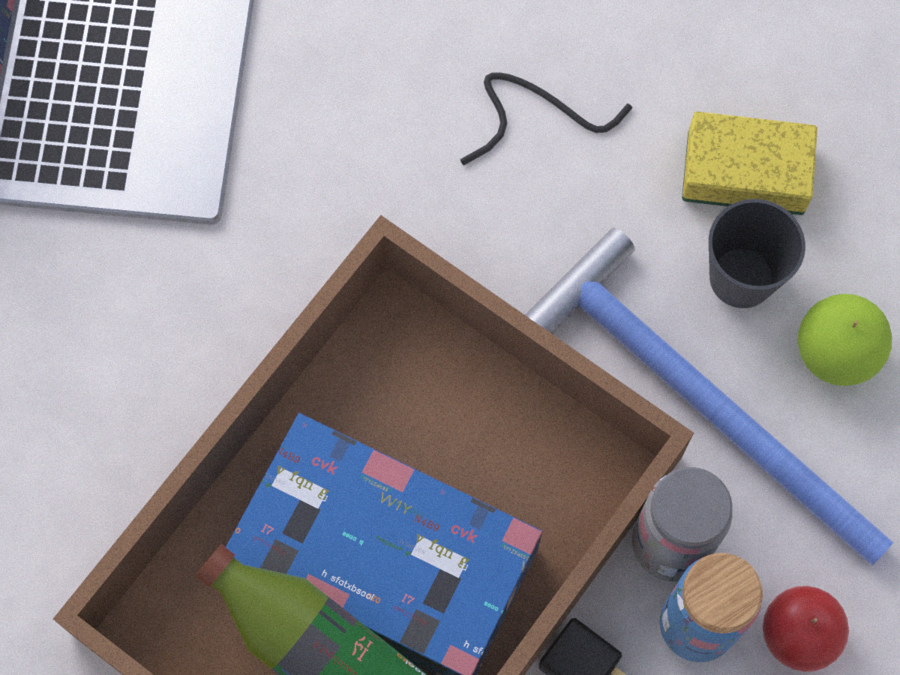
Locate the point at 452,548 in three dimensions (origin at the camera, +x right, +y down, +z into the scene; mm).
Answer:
(2, 158, 1388)

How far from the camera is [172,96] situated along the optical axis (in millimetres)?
1567

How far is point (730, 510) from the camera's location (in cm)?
133.6

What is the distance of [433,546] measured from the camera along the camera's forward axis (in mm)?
1388

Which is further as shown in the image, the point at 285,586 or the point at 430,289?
the point at 430,289

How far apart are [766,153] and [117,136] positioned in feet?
1.77

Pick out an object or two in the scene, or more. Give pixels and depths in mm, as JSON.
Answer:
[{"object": "hammer", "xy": [698, 389], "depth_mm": 1474}, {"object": "bottle", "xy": [298, 623], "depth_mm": 1318}]

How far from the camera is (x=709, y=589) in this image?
1.31 m

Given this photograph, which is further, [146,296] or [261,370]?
[146,296]

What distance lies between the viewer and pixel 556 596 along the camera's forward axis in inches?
53.99

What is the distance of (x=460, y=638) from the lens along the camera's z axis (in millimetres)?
1367

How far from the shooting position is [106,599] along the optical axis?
1409mm

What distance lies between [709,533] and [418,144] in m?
0.44

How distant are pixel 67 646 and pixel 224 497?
0.545ft

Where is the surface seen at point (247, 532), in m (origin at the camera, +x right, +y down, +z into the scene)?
(-0.152, 0.146, 1.391)

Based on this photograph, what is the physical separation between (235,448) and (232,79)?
1.070 feet

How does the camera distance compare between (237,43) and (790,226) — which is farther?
(237,43)

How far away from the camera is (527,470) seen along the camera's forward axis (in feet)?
4.84
